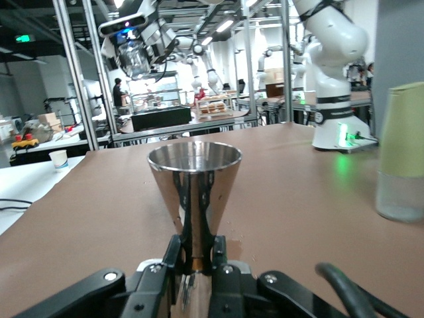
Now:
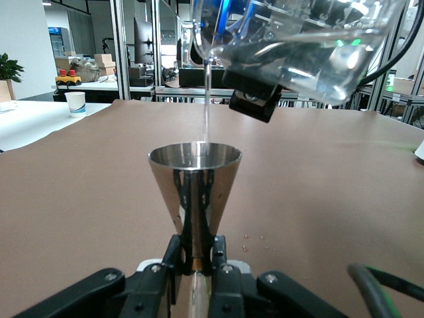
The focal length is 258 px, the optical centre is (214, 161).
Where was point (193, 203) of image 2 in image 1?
moved
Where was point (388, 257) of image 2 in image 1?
[296, 194]
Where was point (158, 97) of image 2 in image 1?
[116, 143]
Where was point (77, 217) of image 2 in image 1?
[121, 220]
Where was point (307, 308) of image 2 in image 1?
on the gripper
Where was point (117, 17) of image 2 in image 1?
[79, 85]
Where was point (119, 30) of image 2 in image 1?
[82, 95]
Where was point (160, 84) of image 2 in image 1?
[116, 132]
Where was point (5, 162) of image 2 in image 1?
[39, 208]
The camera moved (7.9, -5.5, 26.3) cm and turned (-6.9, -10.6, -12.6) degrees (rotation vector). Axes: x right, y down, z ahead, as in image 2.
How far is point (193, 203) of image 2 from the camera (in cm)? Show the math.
Same point in image 1: it moved, so can't triangulate
Estimated depth ~ 11.3 cm
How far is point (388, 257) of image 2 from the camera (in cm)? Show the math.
Same point in image 1: (296, 194)
Lens distortion: small
Without the rotation = (296, 194) rotated by (6.9, 10.6, 12.6) degrees = (344, 188)
Shift in y = 188 - 257 = -69 px
Pixels from centre = 188 - 161 = 27 px
Depth = (focal length * move down - pixels from centre * move ahead) / shift = (258 * (-5.5) - 27 * 26.3) / (-69) = (-1419 - 710.1) / (-69) = -2129.1 / (-69) = 30.9 cm
